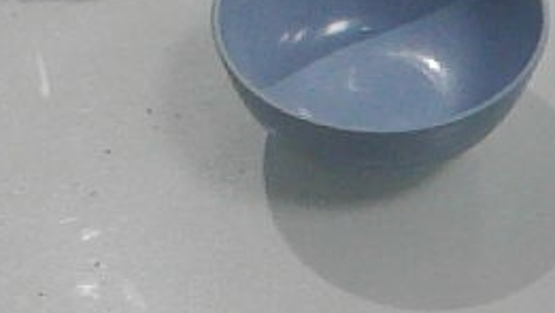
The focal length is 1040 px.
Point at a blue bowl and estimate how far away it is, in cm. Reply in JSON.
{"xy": [379, 33], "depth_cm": 48.1}
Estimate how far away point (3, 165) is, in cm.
44.7
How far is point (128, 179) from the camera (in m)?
0.441
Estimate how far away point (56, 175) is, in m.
0.443
